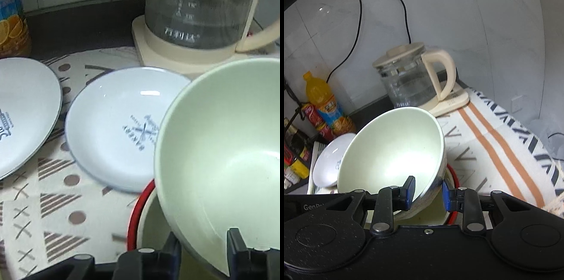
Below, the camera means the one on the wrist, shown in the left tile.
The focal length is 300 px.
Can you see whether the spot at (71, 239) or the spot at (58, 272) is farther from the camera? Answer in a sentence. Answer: It's the spot at (71, 239).
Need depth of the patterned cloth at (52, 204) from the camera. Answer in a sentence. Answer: The depth is 30.1 cm.
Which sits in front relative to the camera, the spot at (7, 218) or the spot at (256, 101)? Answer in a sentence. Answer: It's the spot at (256, 101).
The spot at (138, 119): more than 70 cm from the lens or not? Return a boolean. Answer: false
